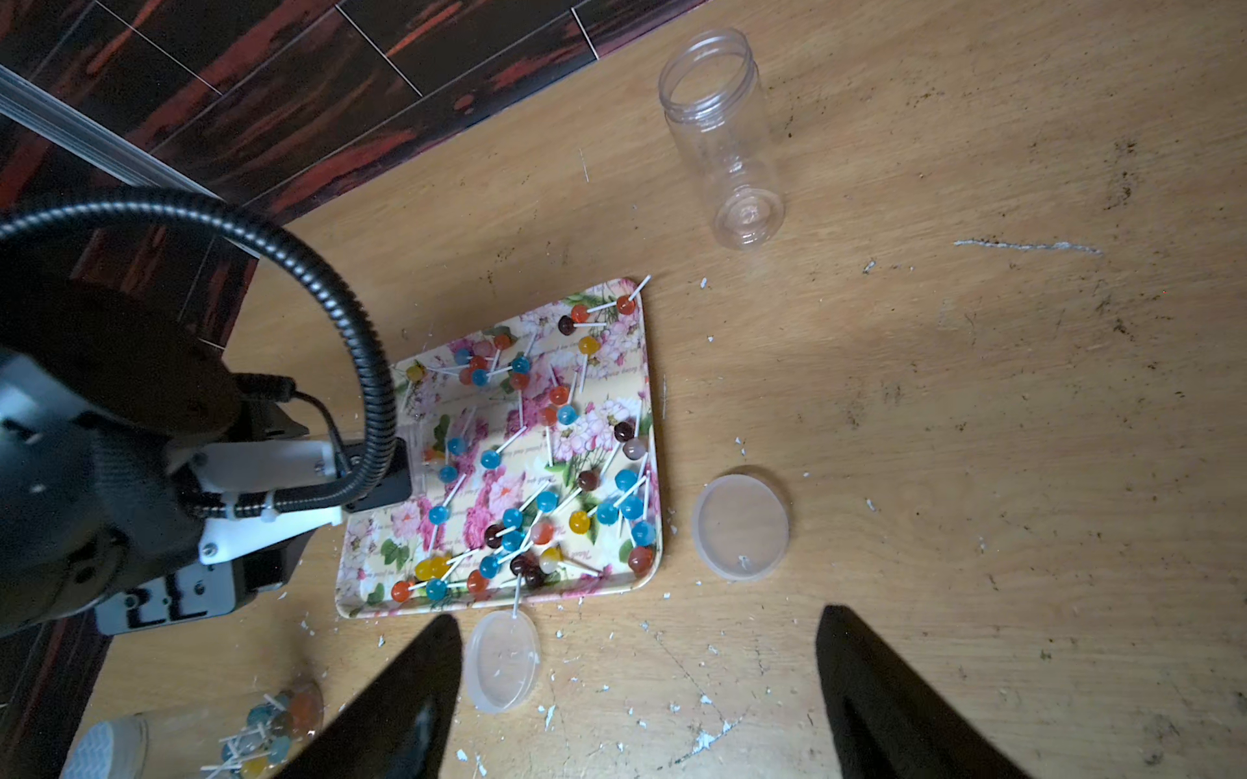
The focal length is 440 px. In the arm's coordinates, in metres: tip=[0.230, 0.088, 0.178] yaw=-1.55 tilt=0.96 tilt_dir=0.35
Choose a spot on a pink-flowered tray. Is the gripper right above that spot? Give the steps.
Pink-flowered tray: at (642, 419)
Where the gripper would land: (768, 614)
Error right in the image ≈ -0.071 m
Error up in the image ≈ 0.113 m
Image right, in the arm's axes = (cos(yaw), sin(yaw)) = (cos(-1.55), sin(-1.55)) = (0.021, -1.000)
Image up, in the arm's axes = (-sin(yaw), cos(yaw)) = (1.000, 0.021)
Move = error right × image right + error up × image up = -0.071 × (0.021, -1.000) + 0.113 × (1.000, 0.021) = (0.112, 0.073) m
Goal = tip + move = (0.230, 0.088) + (0.112, 0.073) = (0.342, 0.161) m
Distance to move = √(0.112² + 0.073²) = 0.134 m
Lined up (within 0.02 m)? 0.134 ≥ 0.02, so no
